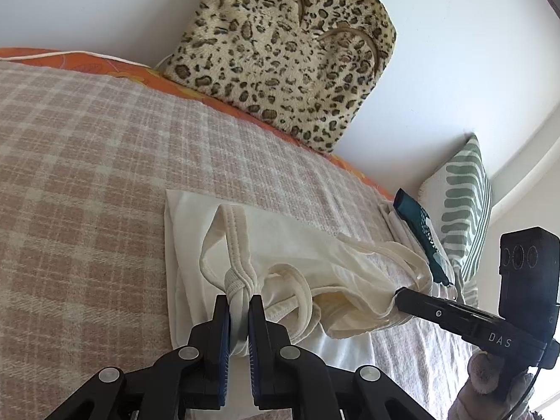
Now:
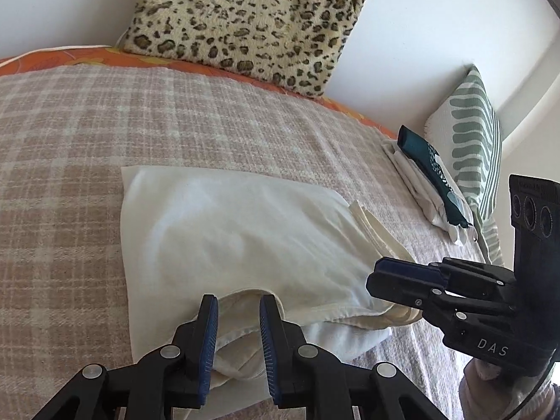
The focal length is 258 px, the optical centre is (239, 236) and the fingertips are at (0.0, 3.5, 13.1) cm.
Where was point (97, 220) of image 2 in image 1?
[138, 233]
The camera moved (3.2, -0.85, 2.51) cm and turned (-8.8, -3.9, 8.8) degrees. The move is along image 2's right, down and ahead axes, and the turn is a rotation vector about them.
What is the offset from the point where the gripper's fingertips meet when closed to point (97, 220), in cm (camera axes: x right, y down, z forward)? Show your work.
Match in image 1: (138, 233)
Lens distortion: too large to triangulate
Depth by eye ≈ 15.0 cm
Right of the camera ≈ -9.3 cm
Down from the camera ≈ -1.0 cm
From the fingertips = (right, down, depth) − fingertips = (-9.3, -1.0, 15.0) − (0.0, 3.5, 13.1) = (-9.3, -4.5, 1.9) cm
Between the fingers? no
